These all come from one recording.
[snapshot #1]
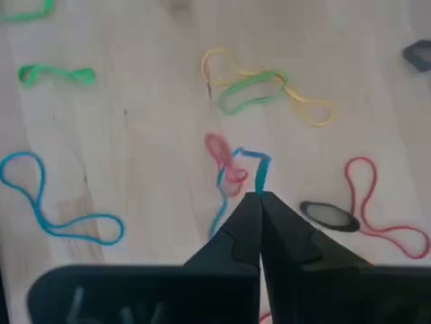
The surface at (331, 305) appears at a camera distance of 46 mm.
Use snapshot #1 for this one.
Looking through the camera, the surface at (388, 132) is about 304 mm away.
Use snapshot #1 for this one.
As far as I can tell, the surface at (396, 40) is 313 mm from the camera.
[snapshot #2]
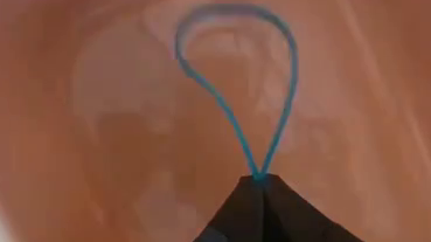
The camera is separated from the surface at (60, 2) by 135 mm.
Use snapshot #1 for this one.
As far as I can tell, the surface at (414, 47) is 306 mm from the camera.
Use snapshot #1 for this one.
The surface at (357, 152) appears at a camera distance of 301 mm.
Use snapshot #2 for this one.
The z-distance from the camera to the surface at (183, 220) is 140 mm.
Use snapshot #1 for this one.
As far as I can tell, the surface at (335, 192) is 297 mm from the camera.
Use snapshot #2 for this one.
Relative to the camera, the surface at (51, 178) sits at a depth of 140 mm.
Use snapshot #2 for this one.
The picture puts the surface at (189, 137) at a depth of 138 mm.
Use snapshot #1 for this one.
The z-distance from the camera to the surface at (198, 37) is 306 mm.
